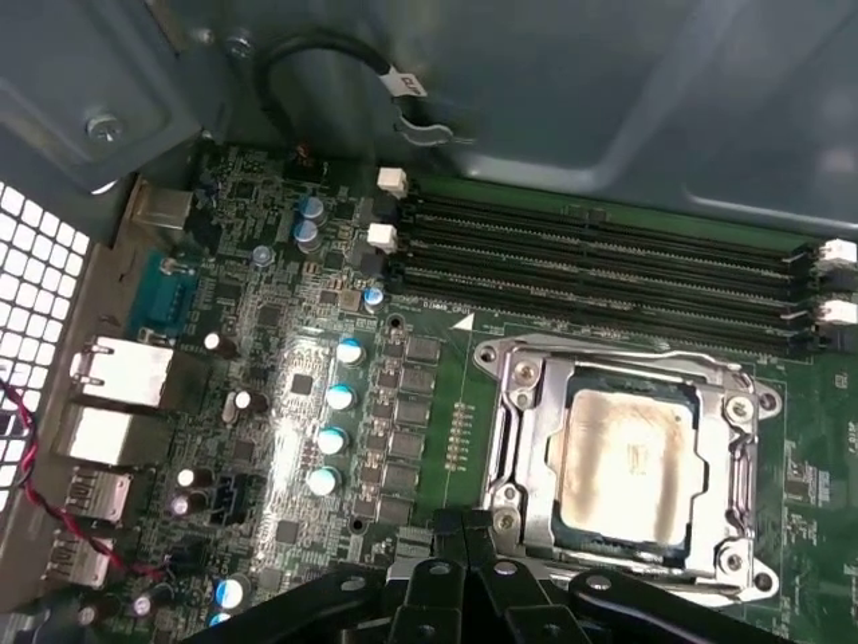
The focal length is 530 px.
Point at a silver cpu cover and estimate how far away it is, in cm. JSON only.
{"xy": [621, 468], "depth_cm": 16.3}
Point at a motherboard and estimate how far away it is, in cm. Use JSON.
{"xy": [343, 423], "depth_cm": 17.3}
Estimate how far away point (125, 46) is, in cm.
11.2
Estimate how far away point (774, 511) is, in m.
0.168
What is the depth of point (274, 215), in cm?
18.9
